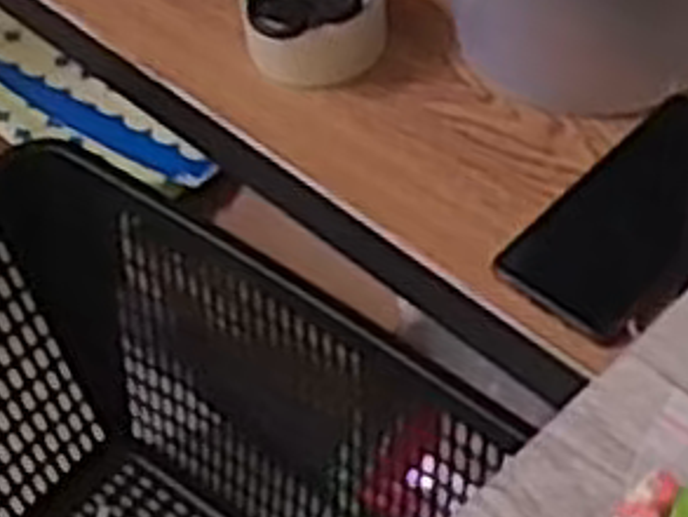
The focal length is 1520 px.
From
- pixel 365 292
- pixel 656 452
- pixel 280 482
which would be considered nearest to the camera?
pixel 656 452

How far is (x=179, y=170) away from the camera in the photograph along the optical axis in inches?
49.73

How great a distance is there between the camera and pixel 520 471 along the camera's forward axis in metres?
0.43

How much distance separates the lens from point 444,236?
32.73 inches

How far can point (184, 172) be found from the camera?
1.26 metres

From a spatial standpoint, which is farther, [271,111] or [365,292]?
[365,292]

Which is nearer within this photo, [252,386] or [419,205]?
[419,205]

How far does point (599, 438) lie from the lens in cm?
43.0

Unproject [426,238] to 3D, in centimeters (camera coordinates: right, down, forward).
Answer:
(4.5, -1.1, 83.2)

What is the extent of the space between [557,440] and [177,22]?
2.069 feet

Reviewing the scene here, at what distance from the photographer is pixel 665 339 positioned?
1.492 feet

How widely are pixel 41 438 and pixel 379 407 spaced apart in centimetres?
32.4

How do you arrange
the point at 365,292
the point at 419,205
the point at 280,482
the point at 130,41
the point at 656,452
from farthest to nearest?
the point at 280,482 > the point at 365,292 > the point at 130,41 > the point at 419,205 > the point at 656,452

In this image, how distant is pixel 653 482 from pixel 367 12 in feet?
1.88

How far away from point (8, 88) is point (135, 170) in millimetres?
175

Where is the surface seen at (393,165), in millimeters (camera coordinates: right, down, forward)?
(29, -55, 894)

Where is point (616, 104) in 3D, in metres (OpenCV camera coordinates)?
(0.171, -0.096, 0.948)

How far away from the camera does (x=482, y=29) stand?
92.2 cm

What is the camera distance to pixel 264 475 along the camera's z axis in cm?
131.3

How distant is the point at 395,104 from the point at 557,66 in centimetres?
10.5

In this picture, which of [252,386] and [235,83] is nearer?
[235,83]

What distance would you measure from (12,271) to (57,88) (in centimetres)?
21.6

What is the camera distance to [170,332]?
1262 millimetres
